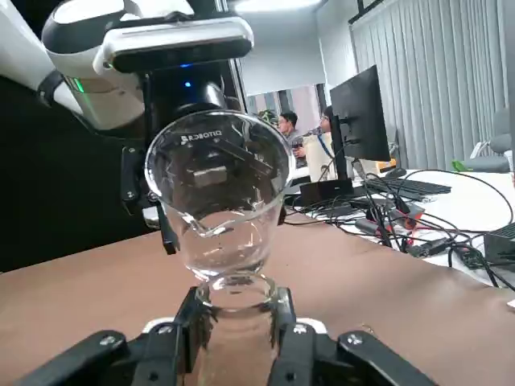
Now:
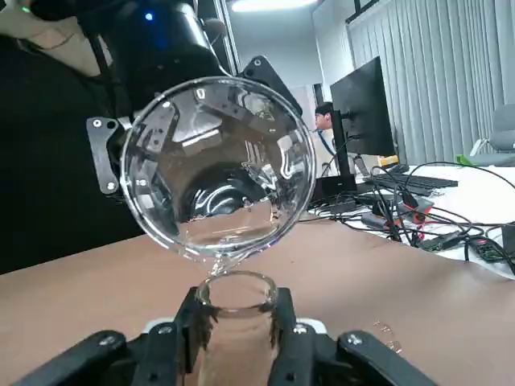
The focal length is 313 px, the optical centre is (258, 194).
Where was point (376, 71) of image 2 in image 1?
[373, 79]
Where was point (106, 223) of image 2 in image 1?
[109, 223]
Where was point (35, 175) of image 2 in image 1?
[41, 176]
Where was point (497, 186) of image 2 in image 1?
[487, 194]
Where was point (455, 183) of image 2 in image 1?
[448, 189]
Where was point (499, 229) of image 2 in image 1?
[482, 237]
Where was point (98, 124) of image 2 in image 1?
moved
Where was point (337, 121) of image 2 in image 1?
[335, 126]
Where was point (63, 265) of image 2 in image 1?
[68, 264]
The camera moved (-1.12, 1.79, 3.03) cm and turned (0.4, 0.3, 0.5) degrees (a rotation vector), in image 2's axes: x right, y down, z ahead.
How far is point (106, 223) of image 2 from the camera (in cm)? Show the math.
Same point in image 1: (109, 223)
Lens distortion: small
With the camera's turn undone = (109, 223) rotated by (-0.4, -0.3, -0.5) degrees = (107, 227)
Shift in y = 227 - 223 = 4 px, too small to triangulate
Estimated depth ≈ 127.2 cm
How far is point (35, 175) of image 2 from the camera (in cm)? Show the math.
Same point in image 1: (41, 176)
Lens distortion: small
With the camera's turn undone = (41, 176) rotated by (-0.4, -0.3, -0.5) degrees = (39, 180)
Shift in y = 180 - 175 = 5 px, too small to triangulate
Estimated depth ≈ 116.9 cm
